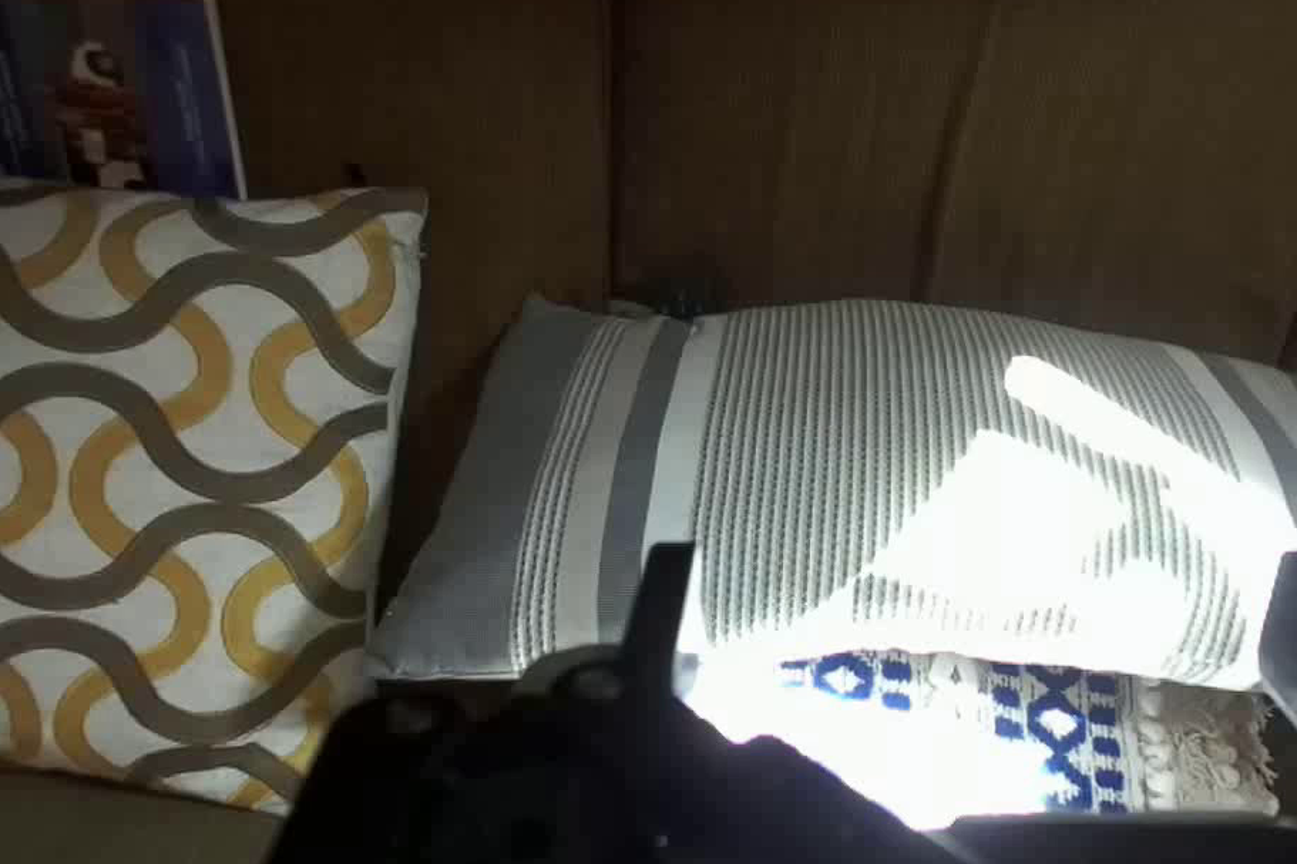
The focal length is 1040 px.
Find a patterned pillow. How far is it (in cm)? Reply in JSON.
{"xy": [131, 459], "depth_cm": 70.3}
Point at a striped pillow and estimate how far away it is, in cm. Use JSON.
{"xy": [857, 441], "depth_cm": 58.8}
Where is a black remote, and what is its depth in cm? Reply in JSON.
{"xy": [685, 299], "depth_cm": 79.4}
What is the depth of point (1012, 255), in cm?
76.1
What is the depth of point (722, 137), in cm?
74.8
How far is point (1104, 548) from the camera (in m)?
0.548
